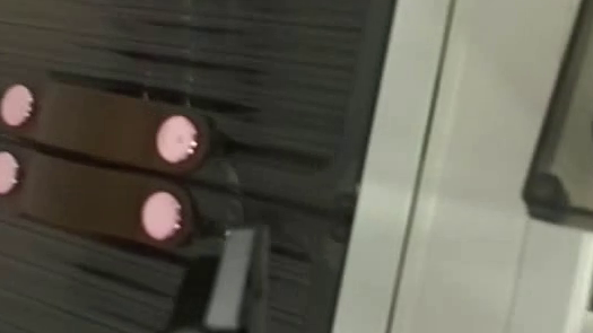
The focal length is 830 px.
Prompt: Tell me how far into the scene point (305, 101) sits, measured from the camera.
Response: 9.9 in

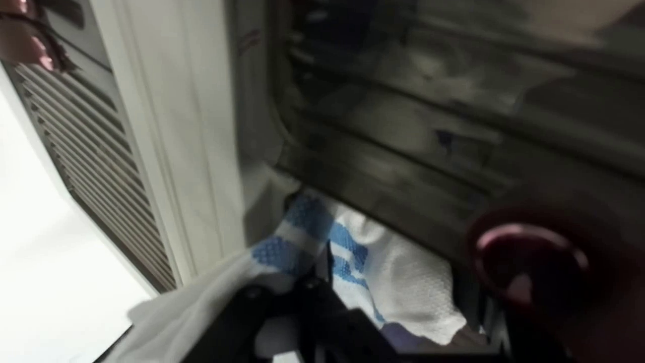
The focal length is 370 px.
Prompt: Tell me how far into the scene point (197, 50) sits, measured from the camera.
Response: 3.5 in

